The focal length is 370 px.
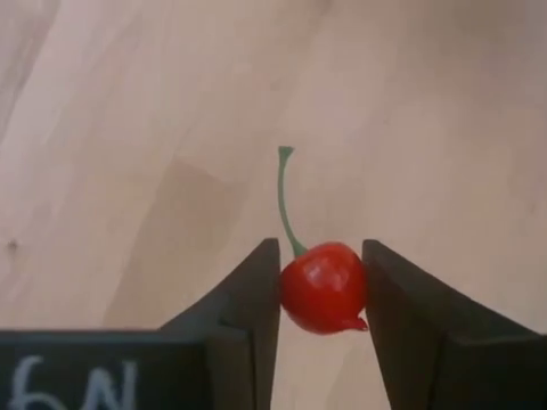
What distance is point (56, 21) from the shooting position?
21.3 cm

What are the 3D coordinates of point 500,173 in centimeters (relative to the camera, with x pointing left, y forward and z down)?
(-13.7, 21.6, -1.9)

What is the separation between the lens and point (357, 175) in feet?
0.712

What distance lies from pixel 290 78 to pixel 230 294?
0.561 feet

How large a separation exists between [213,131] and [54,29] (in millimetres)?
108

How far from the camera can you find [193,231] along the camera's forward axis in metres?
0.219

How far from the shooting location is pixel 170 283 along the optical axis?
221 mm

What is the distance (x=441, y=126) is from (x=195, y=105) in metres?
0.145

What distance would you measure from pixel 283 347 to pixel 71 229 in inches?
5.66

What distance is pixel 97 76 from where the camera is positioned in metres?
0.214

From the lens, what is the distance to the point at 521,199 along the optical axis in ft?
0.713

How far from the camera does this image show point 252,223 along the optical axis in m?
0.219

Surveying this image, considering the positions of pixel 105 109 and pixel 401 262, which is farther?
pixel 105 109

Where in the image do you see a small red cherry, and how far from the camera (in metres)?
[321,288], 0.094 metres

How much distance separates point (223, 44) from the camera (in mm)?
213

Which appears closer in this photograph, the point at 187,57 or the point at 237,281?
the point at 237,281

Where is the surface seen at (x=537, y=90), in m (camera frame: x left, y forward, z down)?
(-0.159, 0.214, -0.069)
